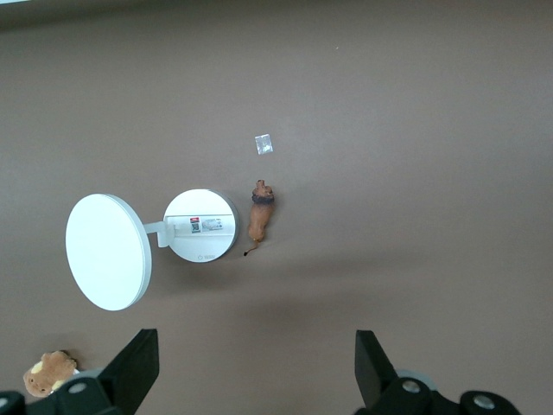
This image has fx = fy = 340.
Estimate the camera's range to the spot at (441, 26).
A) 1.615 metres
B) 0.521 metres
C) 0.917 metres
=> B) 0.521 metres
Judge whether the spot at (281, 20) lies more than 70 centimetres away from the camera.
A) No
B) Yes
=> A) No
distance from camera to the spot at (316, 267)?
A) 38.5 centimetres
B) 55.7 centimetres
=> B) 55.7 centimetres
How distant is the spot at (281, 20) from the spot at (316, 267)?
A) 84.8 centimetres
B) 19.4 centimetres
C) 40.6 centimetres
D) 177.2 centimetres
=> C) 40.6 centimetres
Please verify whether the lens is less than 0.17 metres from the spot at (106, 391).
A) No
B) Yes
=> B) Yes
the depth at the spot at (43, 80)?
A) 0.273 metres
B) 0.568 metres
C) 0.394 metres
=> B) 0.568 metres
